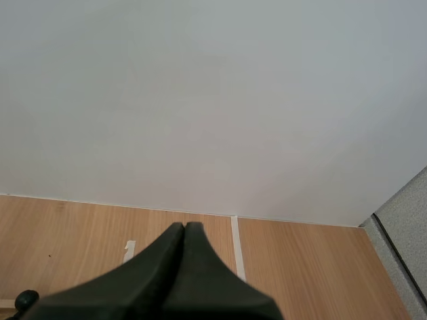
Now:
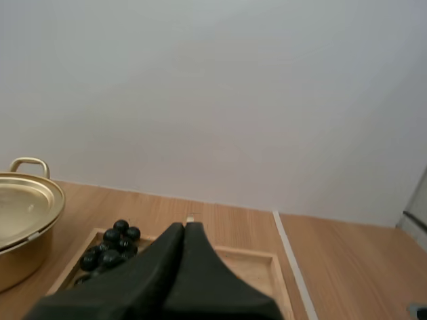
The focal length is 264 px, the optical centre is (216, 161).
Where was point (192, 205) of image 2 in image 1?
[134, 215]
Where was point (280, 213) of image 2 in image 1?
[239, 218]
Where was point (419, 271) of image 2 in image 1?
[370, 290]
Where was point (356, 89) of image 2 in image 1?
[355, 100]
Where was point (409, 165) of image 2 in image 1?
[392, 178]
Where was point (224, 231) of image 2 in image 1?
hidden
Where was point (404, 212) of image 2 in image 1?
[373, 214]
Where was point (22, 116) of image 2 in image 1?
out of view
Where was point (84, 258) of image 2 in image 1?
out of view
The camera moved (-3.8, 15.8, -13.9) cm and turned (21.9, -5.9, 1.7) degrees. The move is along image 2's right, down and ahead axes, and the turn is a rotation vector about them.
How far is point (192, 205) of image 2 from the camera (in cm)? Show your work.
Same point in image 1: (134, 215)
Lens distortion: small
With the camera's turn undone = (134, 215) rotated by (-21.9, 5.9, -1.7) degrees = (155, 335)
Parallax in y = 335 - 205 = 130 px
Pixels from centre = 335 - 161 = 174 px
Depth = (focal length · move down - pixels from centre · move ahead) / parallax = (264 · 15.8 - 174 · (-13.9)) / 130 = (4171.2 - (-2418.6)) / 130 = 6589.8 / 130 = 50.7 cm
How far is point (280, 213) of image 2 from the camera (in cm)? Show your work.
Same point in image 1: (239, 218)
Lens distortion: small
With the camera's turn undone = (239, 218) rotated by (-21.9, 5.9, -1.7) degrees = (278, 340)
Parallax in y = 340 - 213 = 127 px
Pixels from centre = 340 - 161 = 179 px
Depth = (focal length · move down - pixels from centre · move ahead) / parallax = (264 · 15.8 - 179 · (-13.9)) / 127 = (4171.2 - (-2488.1)) / 127 = 6659.3 / 127 = 52.4 cm
